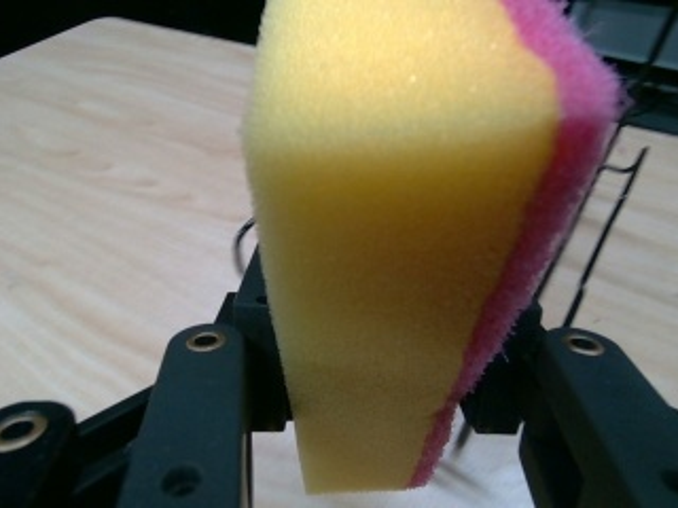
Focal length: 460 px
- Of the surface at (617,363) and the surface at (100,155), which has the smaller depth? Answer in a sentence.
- Between the surface at (100,155) and the surface at (617,363), the nearer to the camera turns out to be the surface at (617,363).
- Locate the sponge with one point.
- (401,231)
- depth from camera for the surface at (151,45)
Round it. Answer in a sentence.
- The range from the camera to the surface at (151,45) is 0.53 meters.
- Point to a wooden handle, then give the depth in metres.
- I don't see any wooden handle in this image.
